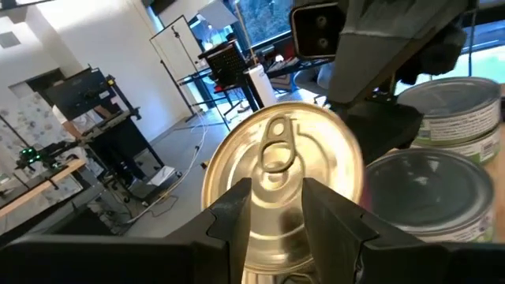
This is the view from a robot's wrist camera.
is the robot's hand on the left or right of the green-labelled tuna tin @ (456,101) in this shot?
Answer:
left
For horizontal alignment with the stationary gripper, must the label be moved to the left?
Answer:
yes
If the gripper has to get closer to the green-labelled tuna tin @ (456,101), which way should it move vertically in the image, down or up?
Answer:
up
